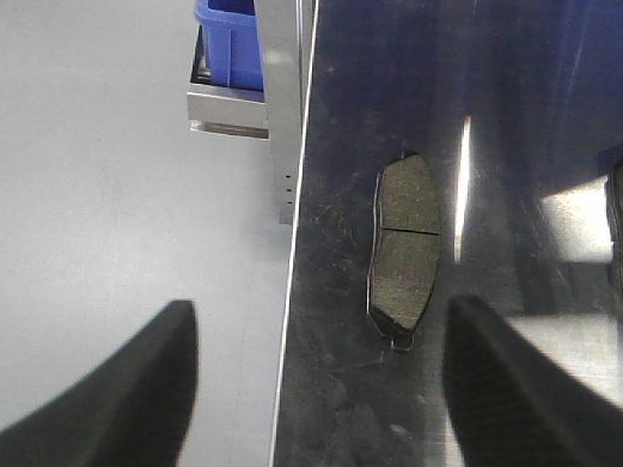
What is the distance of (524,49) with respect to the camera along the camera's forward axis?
0.37 m

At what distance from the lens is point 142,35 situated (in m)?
1.36

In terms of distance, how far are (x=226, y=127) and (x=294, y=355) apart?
72.4 cm

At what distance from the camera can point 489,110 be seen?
0.35 meters

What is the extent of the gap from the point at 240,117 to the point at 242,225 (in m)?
0.28

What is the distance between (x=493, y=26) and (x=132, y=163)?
36.70 inches

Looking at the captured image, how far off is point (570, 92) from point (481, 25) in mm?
73

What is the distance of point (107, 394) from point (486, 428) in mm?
58

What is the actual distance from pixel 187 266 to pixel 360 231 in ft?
2.71

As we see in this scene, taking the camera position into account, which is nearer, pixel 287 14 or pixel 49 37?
pixel 287 14

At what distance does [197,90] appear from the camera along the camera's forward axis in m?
0.89

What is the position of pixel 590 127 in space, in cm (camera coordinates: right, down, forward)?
(16.8, -6.4, 34.9)

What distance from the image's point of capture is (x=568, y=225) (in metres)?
0.32

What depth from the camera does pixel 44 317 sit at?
108.0cm

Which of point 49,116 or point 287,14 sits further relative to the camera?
point 49,116

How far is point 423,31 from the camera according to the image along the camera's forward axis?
37.8cm

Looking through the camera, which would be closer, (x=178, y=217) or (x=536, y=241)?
(x=536, y=241)

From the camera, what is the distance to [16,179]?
1178mm

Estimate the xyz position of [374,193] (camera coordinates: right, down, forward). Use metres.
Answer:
(0.036, -0.023, 0.331)

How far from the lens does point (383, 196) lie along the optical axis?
1.062ft

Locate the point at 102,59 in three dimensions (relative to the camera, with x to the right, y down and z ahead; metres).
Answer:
(-0.479, -0.398, 1.335)

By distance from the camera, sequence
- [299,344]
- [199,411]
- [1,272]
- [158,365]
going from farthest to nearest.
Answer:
1. [1,272]
2. [199,411]
3. [299,344]
4. [158,365]

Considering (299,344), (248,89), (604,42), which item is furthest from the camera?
(248,89)
